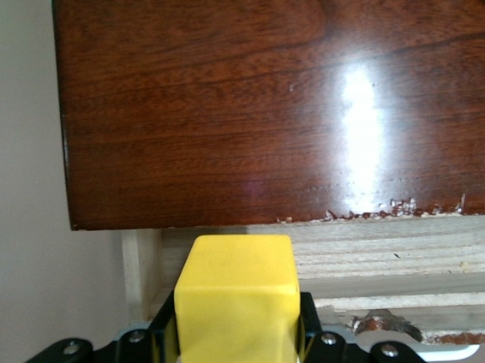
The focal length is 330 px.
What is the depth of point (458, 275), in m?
0.26
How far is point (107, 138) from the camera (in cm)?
16.6
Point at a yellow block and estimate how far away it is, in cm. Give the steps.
Pixel: (237, 288)
Opposite edges: (176, 309), (299, 309)
Size in pixels = 299 - 176 = 123 px
Physical size ~ 4.9 cm
Distance from the camera = focal length * physical size / size in pixels = 330 * 4.9 / 123 = 13.1 cm
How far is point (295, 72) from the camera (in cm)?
16.4
